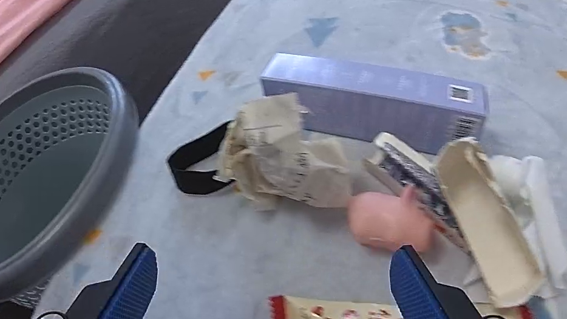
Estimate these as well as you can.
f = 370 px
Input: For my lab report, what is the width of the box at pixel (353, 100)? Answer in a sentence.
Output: To grasp the box at pixel (353, 100), the gripper must open about 51 mm.
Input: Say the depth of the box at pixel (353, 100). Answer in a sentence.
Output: Measured from the camera, the box at pixel (353, 100) is 233 mm away.
